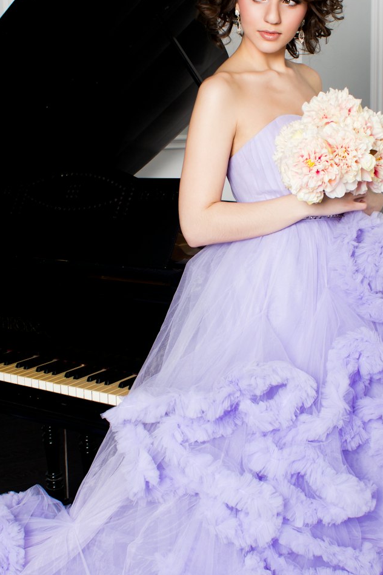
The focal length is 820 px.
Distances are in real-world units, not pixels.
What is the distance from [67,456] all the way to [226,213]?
219 cm

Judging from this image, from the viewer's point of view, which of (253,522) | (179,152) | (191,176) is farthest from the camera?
(179,152)

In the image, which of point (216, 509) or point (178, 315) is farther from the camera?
point (178, 315)

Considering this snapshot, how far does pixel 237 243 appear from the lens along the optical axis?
216cm

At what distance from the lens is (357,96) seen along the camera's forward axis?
4553 mm

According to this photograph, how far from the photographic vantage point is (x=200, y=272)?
87.2 inches

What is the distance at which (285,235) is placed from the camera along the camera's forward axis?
209 cm

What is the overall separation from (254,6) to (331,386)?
1027 mm

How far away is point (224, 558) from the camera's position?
1810 millimetres

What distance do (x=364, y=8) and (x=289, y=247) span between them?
2.80m

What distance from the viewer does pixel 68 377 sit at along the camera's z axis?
253cm

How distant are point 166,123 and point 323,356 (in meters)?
1.69

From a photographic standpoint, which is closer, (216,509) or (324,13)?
(216,509)

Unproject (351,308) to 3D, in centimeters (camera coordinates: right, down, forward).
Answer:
(40, 5, 204)

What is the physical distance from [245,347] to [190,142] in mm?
551

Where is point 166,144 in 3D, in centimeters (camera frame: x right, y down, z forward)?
(-11, -61, 351)

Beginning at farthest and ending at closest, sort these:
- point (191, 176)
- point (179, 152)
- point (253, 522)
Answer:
point (179, 152)
point (191, 176)
point (253, 522)

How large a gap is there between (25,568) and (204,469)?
0.53 m

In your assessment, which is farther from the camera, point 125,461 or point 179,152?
point 179,152

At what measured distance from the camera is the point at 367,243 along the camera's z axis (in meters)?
2.06

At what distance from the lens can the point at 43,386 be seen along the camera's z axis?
2.53 meters

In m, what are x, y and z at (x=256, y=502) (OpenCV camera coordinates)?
(0.14, 0.47, 1.76)

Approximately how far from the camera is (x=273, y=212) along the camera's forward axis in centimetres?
206
